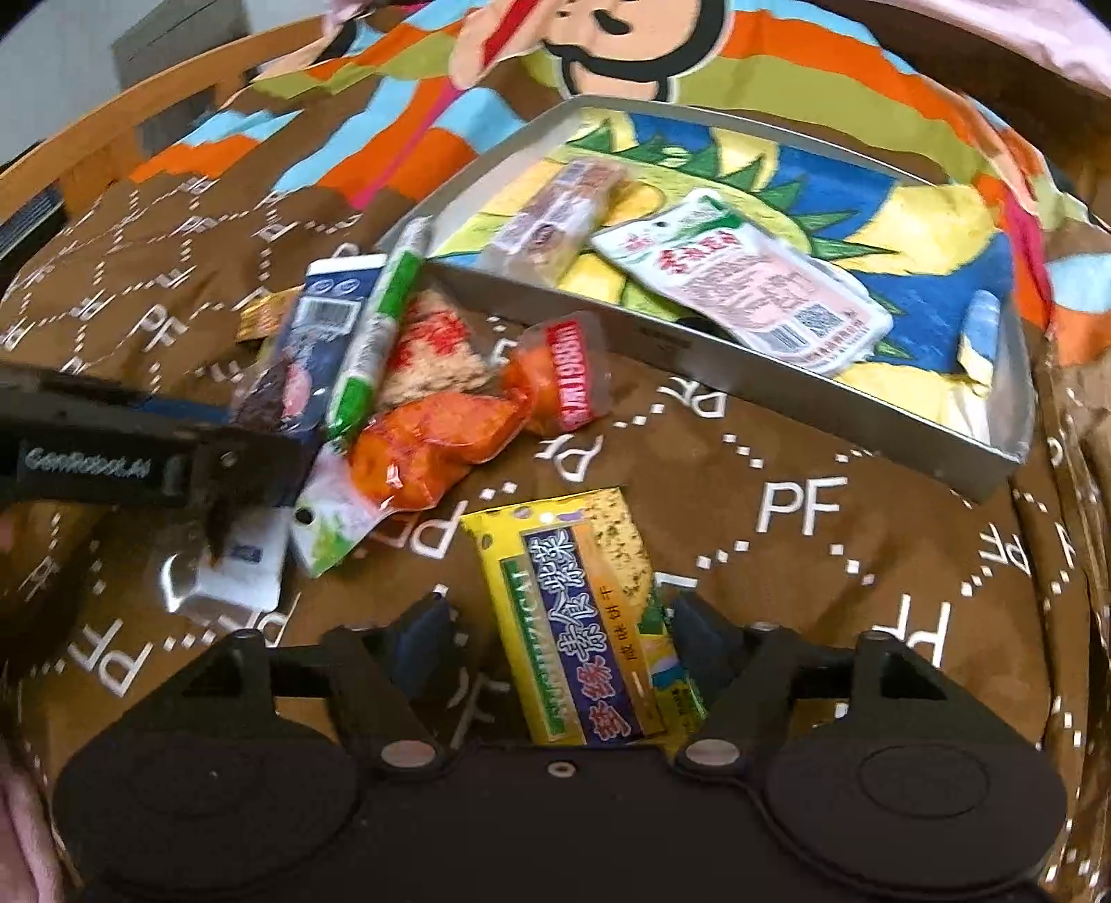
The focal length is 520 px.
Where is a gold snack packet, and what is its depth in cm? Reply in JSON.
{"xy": [599, 675], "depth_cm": 14.2}
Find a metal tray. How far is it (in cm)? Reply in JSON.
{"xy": [881, 428], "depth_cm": 17.9}
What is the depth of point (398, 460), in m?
0.185
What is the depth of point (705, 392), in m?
0.225
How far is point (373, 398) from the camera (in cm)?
20.4
